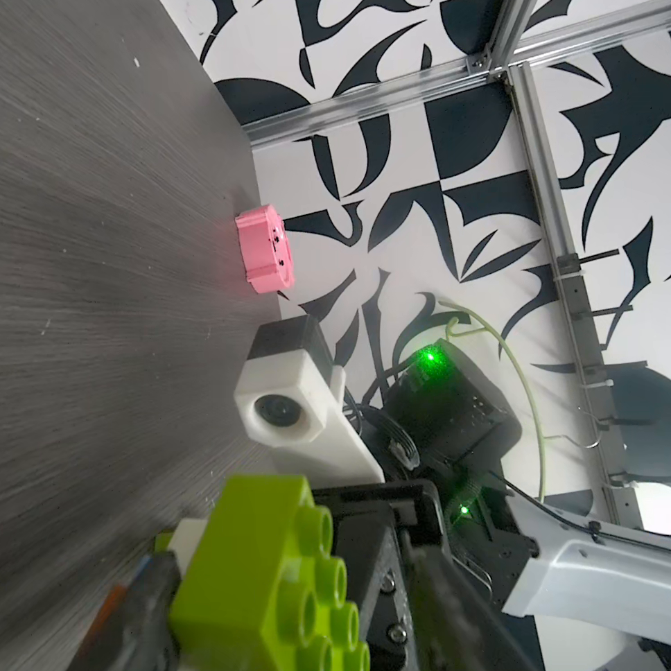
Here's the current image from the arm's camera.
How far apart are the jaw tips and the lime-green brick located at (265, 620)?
I'd put it at 2.2 cm.

